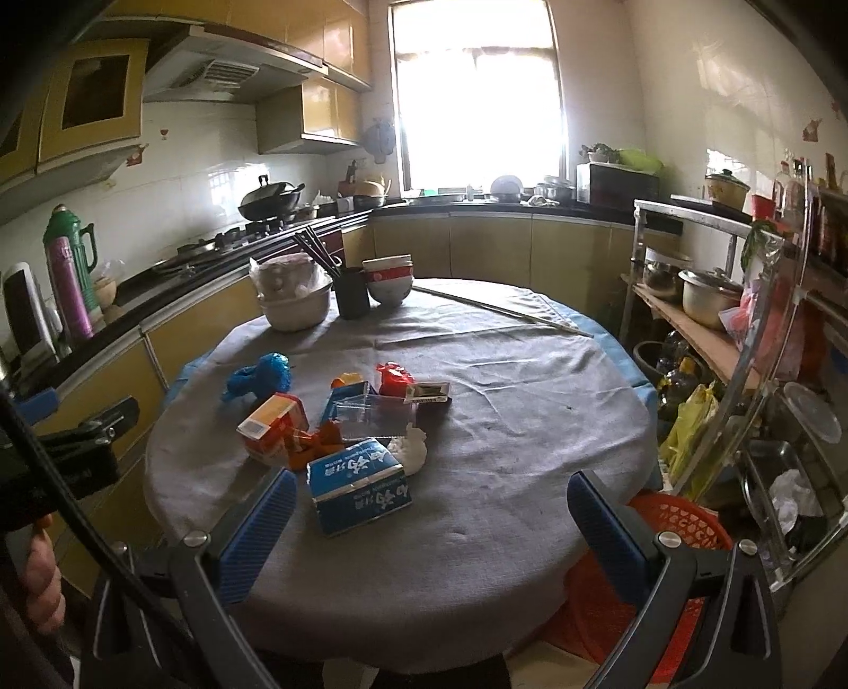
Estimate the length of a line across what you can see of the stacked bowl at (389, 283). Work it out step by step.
Real size ≈ 10.8 cm
Opposite edges: (366, 285), (413, 279)
Size in the image = √((413 - 366)² + (285 - 279)²) = 47 px
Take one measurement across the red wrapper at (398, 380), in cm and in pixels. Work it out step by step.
Real size ≈ 4.4 cm
Opposite edges: (380, 380), (414, 380)
Size in the image = 414 - 380 = 34 px
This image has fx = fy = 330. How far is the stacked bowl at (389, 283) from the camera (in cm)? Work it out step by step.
Distance = focal length × real size / size in the image = 330 × 10.8 / 47 = 75.8 cm
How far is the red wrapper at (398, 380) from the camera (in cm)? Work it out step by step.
Distance = focal length × real size / size in the image = 330 × 4.4 / 34 = 42.7 cm
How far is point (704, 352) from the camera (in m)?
0.531
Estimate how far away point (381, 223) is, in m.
1.662
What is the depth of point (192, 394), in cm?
47.8
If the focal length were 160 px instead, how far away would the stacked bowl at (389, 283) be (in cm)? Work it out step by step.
Distance = focal length × real size / size in the image = 160 × 10.8 / 47 = 36.8 cm
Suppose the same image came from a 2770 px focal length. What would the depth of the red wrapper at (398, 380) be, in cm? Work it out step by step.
Distance = focal length × real size / size in the image = 2770 × 4.4 / 34 = 358.5 cm
